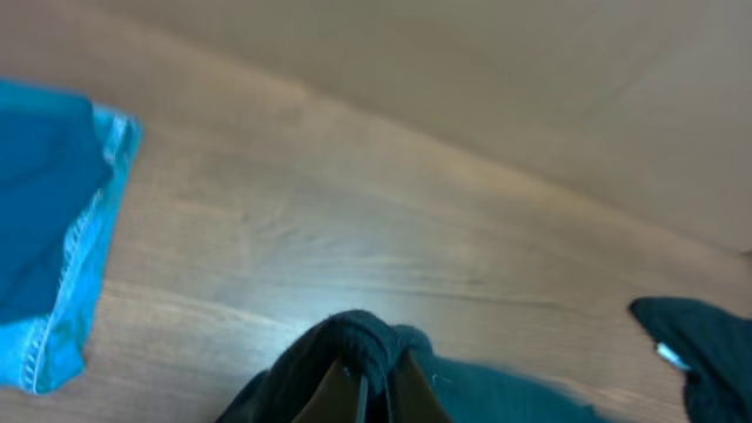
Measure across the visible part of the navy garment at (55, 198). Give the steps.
True size ~ 20.9 cm
Opposite edges: (55, 93), (55, 297)
Size in the image = 297 - 93 = 204 px
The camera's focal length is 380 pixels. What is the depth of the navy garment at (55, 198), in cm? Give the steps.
Distance = focal length * true size / size in the image = 380 * 20.9 / 204 = 38.9 cm
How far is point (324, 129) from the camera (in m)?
0.61
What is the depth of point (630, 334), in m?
0.68
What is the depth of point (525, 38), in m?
0.52
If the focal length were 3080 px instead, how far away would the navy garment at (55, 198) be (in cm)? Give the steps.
Distance = focal length * true size / size in the image = 3080 * 20.9 / 204 = 315.5 cm
